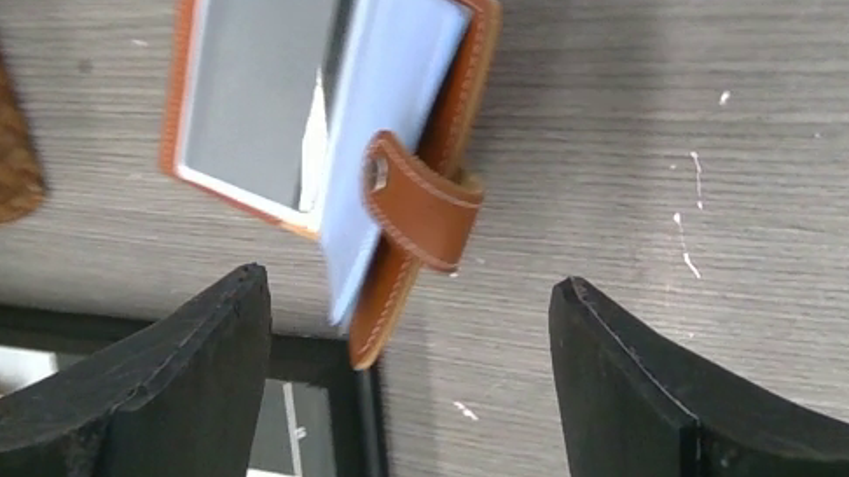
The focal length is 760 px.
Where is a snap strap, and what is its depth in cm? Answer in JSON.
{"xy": [420, 201], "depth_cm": 17.6}
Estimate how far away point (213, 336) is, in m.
0.109
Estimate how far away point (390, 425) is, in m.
0.284
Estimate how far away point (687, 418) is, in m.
0.078
